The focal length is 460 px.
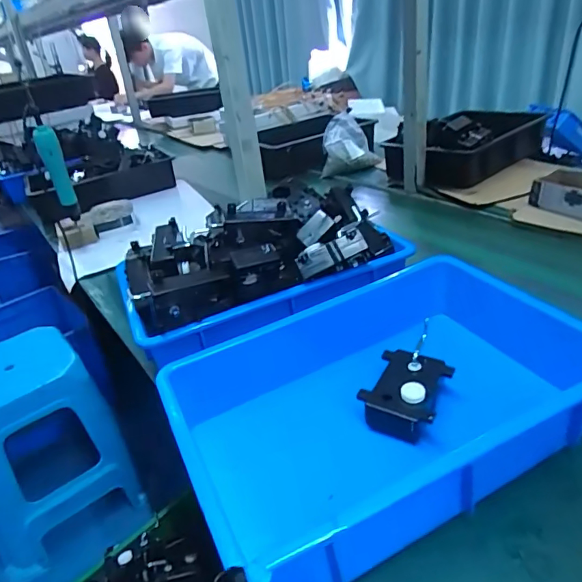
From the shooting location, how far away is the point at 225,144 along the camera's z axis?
188.9 cm

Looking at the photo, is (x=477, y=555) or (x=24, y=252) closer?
(x=477, y=555)

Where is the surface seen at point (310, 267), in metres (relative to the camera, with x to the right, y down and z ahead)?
(0.027, -0.032, 0.633)

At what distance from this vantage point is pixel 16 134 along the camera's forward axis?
5.762 ft

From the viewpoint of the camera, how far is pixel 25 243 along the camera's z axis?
2248 millimetres

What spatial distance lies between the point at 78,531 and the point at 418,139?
4.533ft

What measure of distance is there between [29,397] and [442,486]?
1015 mm

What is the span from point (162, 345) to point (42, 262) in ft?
6.326

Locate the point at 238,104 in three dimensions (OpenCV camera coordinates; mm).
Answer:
(-89, -313, 768)

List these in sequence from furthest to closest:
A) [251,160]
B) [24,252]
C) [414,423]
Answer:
[24,252] → [251,160] → [414,423]

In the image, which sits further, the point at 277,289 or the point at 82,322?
the point at 82,322

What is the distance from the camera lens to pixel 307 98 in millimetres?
1770

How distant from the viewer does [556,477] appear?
1.467 ft

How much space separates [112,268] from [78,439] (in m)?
0.847

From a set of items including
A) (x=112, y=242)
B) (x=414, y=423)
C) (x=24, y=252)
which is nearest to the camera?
(x=414, y=423)

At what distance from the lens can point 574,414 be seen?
16.43 inches

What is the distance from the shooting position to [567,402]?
402 millimetres

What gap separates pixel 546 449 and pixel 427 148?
878mm

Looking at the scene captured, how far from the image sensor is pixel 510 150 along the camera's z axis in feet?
4.646

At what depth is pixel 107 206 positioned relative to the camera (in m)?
1.272

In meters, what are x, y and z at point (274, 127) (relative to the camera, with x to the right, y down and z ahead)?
(-0.060, -0.614, 1.723)

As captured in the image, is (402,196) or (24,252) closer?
(402,196)

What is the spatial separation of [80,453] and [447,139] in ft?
4.842
